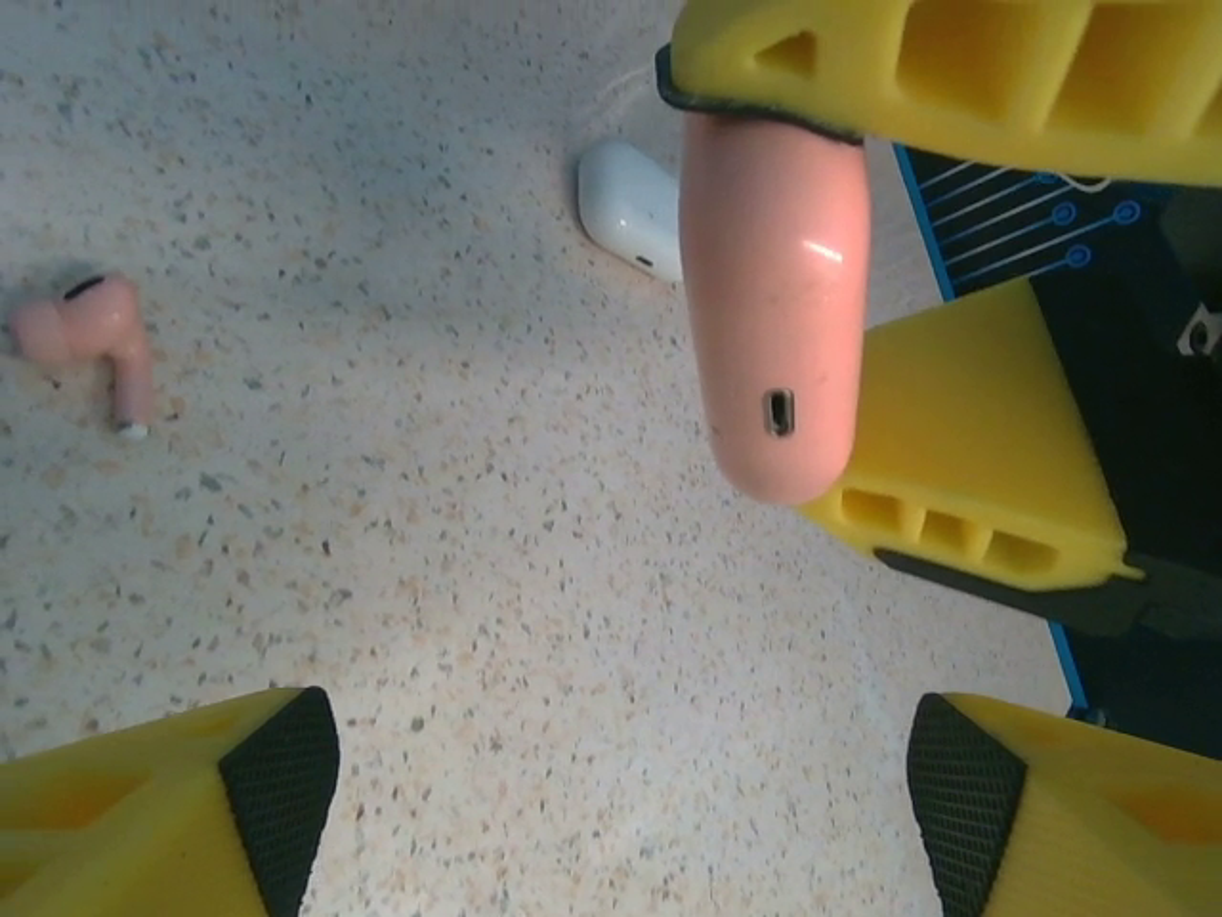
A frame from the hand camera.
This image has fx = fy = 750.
- Suppose both were swapped for identical balls at the same spots. Which ball would appear tinier, the white earbud located at column 627, row 201 or the pink earbud located at column 86, row 335?
- the white earbud
- If the white earbud located at column 627, row 201's image x-coordinate (increasing rightward) were mistakenly reported using the pink earbud located at column 86, row 335's, would the value be too large or too small?
- too small
- If the image were rotated 180 degrees in its own plane, which side of the white earbud located at column 627, row 201 would the pink earbud located at column 86, row 335 be on, left or right?
- right
